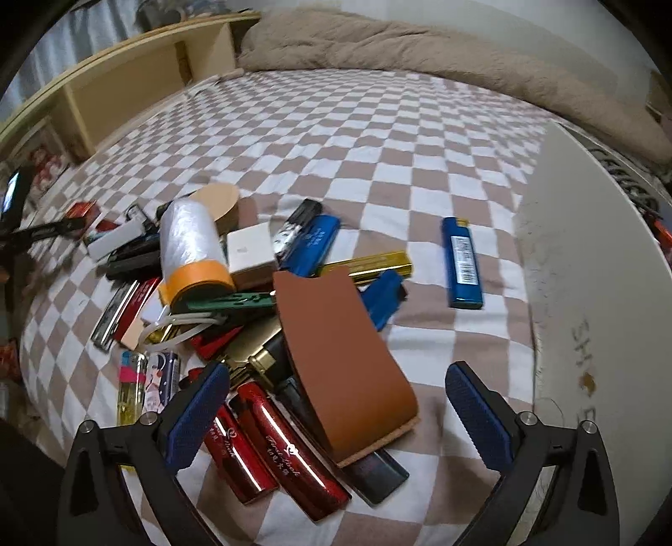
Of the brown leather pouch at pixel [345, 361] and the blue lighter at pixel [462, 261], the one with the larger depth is the blue lighter.
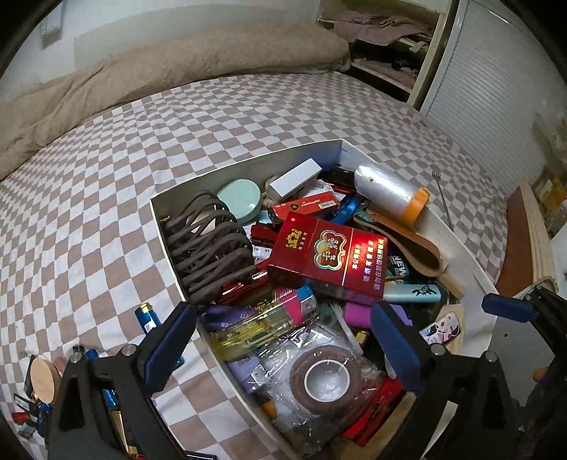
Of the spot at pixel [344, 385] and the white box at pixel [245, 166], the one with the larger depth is the white box at pixel [245, 166].
